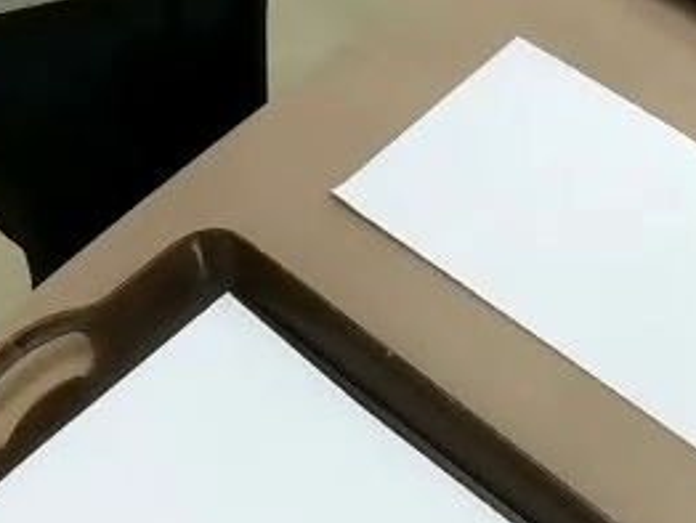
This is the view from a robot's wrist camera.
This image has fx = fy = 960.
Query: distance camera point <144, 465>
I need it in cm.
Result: around 48.5 cm
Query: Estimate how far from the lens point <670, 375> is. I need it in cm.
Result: around 53.2 cm
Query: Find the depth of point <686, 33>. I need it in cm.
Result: around 71.3 cm
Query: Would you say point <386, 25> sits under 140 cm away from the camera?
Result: yep
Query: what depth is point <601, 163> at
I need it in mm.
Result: around 626 mm
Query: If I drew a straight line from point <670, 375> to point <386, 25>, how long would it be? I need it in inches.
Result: around 13.1 in
